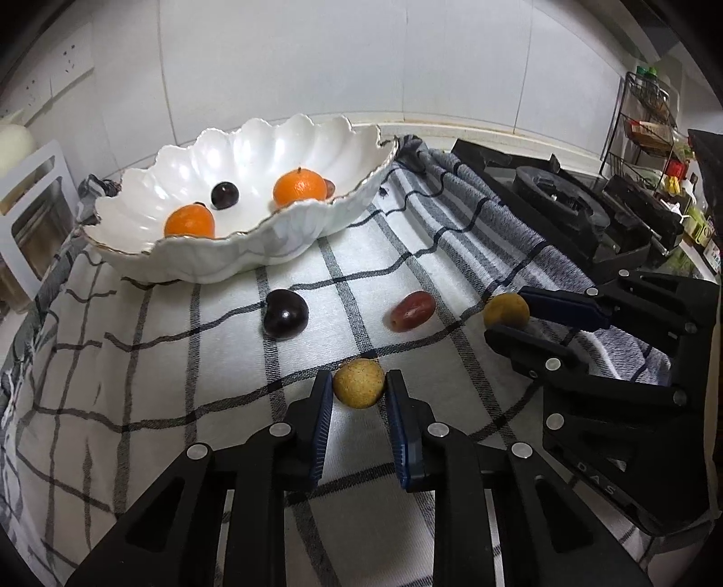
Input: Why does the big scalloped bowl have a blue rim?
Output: The rim of the scalloped bowl isn't blue; it's a thin gold-brown line.
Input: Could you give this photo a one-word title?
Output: Fruit
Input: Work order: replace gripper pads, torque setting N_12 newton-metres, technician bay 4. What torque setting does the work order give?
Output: N_12 newton-metres
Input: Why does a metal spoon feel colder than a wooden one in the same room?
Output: Metal conducts heat away from your hand faster than wood does.
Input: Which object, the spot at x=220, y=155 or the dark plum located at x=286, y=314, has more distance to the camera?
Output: The spot at x=220, y=155
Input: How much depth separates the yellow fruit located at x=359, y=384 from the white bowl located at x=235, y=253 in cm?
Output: 2.7 centimeters
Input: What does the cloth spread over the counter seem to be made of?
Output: Woven fabric, perhaps cotton
